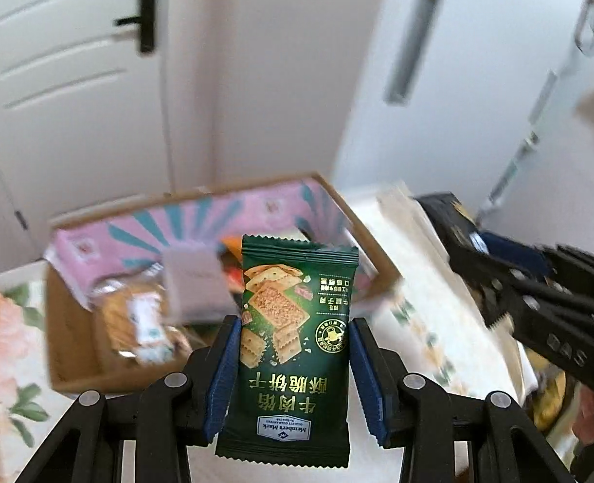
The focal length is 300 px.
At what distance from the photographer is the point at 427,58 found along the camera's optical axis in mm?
345

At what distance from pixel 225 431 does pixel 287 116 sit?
0.541 m

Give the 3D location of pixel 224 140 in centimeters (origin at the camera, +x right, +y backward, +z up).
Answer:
(-25.6, -100.3, 35.8)

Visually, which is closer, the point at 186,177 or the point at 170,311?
the point at 170,311

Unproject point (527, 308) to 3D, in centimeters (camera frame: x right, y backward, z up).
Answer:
(10.7, -10.6, -3.0)

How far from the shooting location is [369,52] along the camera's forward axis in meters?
0.308

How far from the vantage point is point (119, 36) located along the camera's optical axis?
0.663 meters

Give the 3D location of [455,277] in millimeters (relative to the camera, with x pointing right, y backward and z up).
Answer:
(228, -389, -51)

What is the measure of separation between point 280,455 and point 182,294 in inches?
8.36

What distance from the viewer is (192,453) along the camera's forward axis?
0.215 metres

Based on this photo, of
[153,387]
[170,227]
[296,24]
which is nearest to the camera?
[153,387]

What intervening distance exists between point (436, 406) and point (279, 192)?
0.300m

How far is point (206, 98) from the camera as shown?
39.38 inches

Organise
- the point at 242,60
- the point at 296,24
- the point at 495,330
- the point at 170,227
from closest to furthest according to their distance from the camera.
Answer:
the point at 170,227
the point at 495,330
the point at 296,24
the point at 242,60

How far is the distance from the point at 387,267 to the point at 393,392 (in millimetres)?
214

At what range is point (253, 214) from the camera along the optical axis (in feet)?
1.132

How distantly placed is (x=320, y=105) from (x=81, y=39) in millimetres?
855

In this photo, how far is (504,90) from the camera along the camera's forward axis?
48.7 cm

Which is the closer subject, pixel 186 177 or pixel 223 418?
pixel 223 418

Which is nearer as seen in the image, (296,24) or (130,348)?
(130,348)

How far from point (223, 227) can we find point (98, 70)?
2.884ft

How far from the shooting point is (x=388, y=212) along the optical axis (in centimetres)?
47.0

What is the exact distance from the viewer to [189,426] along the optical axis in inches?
2.42
